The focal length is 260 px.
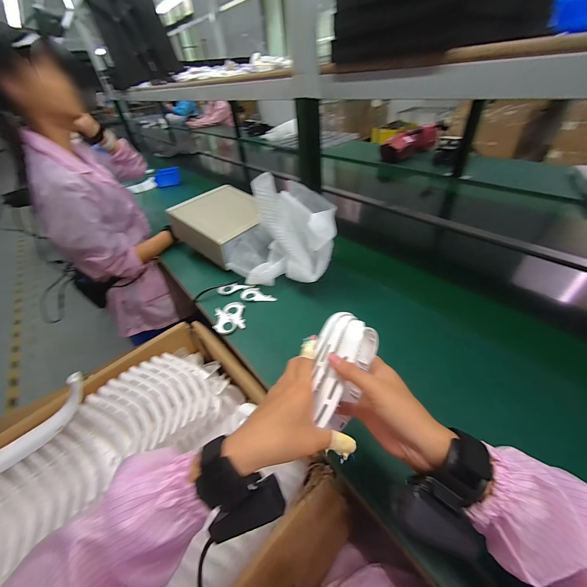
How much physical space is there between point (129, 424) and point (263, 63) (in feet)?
3.145

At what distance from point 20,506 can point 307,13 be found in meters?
0.911

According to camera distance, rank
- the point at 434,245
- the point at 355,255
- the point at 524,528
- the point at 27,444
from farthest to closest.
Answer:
the point at 434,245
the point at 355,255
the point at 27,444
the point at 524,528

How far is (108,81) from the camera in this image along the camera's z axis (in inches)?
59.75

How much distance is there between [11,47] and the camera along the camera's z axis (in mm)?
608

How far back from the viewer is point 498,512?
213 mm

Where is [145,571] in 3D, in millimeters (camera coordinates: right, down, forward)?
(-118, 223, 209)

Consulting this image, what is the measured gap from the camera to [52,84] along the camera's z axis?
0.705 m

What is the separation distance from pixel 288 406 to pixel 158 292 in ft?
2.986

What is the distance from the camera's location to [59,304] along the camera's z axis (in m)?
0.941

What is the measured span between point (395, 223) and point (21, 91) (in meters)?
1.525

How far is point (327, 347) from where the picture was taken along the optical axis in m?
0.319

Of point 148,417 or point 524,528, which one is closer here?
point 524,528

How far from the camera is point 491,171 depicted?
1.232m

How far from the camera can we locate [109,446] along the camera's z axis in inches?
17.30

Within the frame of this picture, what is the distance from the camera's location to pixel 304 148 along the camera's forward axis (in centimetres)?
60.4

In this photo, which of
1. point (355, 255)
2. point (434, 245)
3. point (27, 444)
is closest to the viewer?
point (27, 444)

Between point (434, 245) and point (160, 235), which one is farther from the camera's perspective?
point (434, 245)

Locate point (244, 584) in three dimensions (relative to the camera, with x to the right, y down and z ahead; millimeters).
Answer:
(-54, 324, 289)

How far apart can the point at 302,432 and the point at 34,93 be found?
1.021 metres

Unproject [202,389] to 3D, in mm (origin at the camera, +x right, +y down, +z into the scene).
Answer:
(-173, 181, 492)

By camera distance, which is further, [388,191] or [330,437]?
[388,191]

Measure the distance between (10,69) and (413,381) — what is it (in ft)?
4.067
